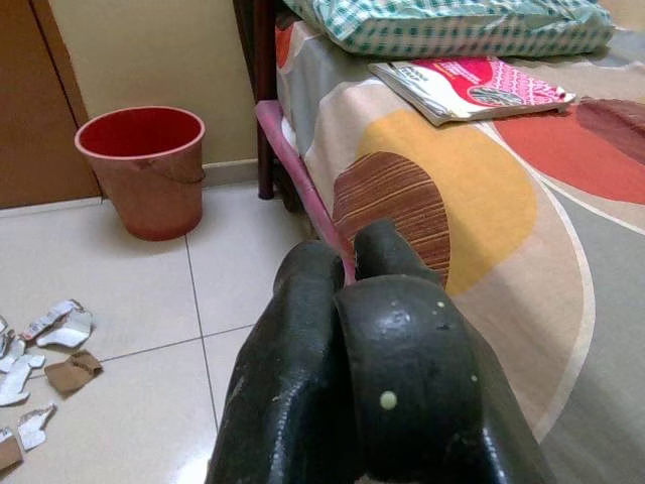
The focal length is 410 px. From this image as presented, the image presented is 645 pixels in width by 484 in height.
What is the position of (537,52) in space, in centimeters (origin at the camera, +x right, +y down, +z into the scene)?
(41.4, -35.3, 79.5)

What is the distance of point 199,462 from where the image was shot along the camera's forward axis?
730 mm

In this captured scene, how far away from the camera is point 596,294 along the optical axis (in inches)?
14.62

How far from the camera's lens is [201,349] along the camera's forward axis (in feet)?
2.949

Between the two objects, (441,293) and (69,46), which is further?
(69,46)

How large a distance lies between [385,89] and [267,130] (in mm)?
427

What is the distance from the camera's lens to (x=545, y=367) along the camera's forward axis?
35.6 cm

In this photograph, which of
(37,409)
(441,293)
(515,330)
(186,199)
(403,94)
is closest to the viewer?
(441,293)

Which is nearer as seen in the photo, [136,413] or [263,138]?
[136,413]

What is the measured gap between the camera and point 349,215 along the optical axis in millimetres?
640

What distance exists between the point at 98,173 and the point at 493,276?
3.096 feet

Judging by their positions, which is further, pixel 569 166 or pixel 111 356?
pixel 111 356

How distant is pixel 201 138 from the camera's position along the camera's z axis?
40.62 inches

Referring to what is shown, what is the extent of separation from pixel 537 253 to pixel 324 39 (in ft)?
1.829

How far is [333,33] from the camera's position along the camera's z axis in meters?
0.636

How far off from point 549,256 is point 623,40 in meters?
0.842

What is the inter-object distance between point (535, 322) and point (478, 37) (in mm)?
561

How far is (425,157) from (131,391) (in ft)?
2.375

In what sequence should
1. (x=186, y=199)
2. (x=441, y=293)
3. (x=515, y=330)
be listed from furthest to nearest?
(x=186, y=199) → (x=515, y=330) → (x=441, y=293)

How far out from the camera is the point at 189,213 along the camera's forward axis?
1.141 meters

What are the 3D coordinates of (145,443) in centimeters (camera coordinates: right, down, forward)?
(-32.8, 38.1, 75.0)

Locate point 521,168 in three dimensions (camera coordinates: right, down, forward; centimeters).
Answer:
(24.2, -8.2, 50.5)

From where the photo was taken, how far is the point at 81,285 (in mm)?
1003
